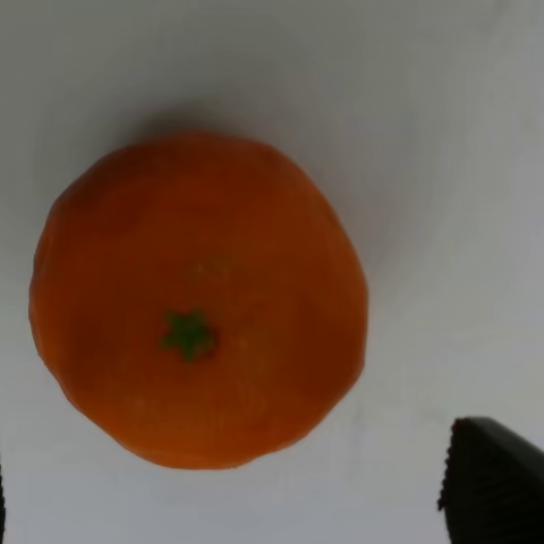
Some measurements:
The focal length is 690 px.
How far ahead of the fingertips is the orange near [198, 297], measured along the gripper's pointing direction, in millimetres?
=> 14
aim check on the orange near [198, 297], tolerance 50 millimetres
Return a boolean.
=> true
